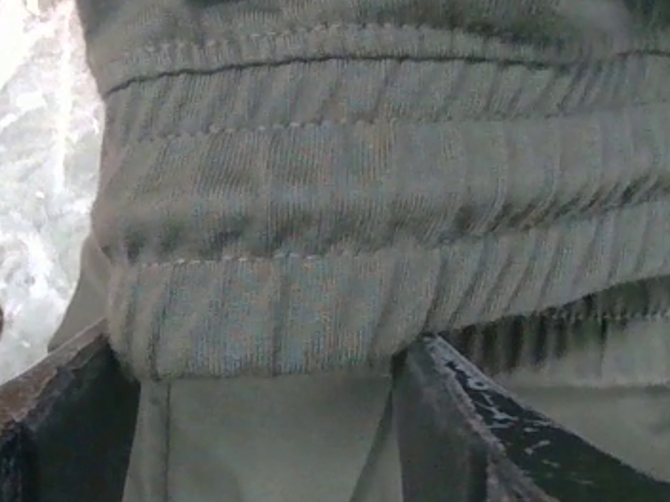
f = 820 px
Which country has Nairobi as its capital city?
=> Kenya
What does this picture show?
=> A close-up of a grey-green garment with a gathered, stitched elastic band, with two dark, worn gripper fingers at the bottom of the view.
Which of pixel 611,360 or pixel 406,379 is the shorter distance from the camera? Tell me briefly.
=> Of pixel 406,379 and pixel 611,360, the one nearer the lens is pixel 406,379.
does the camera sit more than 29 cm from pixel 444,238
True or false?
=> False
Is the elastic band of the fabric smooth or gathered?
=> Gathered
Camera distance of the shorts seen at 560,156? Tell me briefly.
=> The shorts seen at 560,156 is at a depth of 14 cm.
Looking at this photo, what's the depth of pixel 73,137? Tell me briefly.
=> In camera coordinates, pixel 73,137 has a depth of 27 cm.
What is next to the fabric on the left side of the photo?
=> A pale, whitish mottled surface is next to the fabric.
